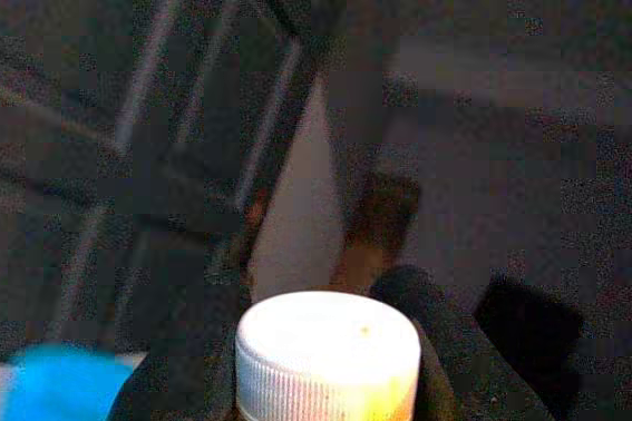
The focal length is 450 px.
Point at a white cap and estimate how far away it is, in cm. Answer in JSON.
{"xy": [328, 359], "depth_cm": 6.0}
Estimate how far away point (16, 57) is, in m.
0.429
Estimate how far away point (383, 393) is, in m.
0.060
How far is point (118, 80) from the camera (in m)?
0.533
